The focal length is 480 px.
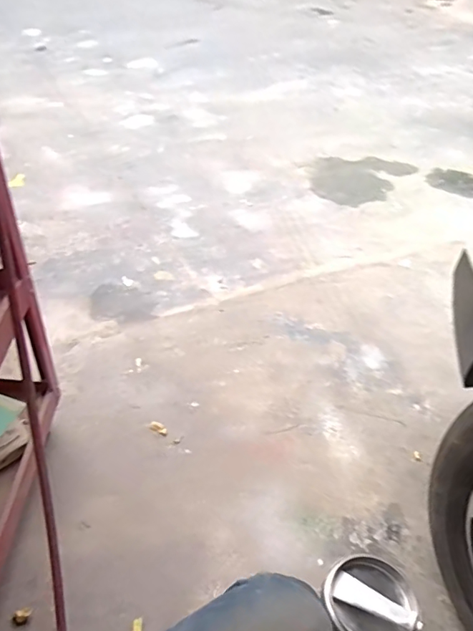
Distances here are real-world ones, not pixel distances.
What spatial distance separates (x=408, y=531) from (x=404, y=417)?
0.31 meters

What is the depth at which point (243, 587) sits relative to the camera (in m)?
0.47

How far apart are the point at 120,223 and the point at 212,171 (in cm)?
51.8

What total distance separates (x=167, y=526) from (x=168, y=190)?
1.34 meters

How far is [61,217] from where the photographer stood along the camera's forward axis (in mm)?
1770

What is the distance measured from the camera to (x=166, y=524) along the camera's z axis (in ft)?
3.14

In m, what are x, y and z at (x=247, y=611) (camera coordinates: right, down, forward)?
(0.013, 0.288, 0.431)

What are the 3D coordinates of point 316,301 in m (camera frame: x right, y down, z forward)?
(0.237, -0.034, 1.535)

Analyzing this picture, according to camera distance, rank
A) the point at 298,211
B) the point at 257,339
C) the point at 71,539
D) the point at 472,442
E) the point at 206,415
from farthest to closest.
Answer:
the point at 298,211 > the point at 257,339 > the point at 206,415 > the point at 71,539 > the point at 472,442

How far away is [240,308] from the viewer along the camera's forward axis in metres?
1.51

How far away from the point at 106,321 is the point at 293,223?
2.728 feet

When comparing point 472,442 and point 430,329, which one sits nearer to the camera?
point 472,442

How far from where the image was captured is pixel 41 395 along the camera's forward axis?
0.99 m

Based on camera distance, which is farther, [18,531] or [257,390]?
[257,390]

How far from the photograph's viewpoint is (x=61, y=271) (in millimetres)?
1548

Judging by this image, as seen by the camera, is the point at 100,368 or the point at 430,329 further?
the point at 430,329

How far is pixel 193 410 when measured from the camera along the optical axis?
119.5cm

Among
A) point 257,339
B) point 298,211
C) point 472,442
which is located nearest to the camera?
point 472,442

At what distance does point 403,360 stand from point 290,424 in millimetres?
409

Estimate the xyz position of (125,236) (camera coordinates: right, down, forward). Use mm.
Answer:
(-392, -267, 1708)

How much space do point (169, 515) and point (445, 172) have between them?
6.054 feet

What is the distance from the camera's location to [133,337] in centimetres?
137.3

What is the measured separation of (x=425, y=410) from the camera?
1260 millimetres
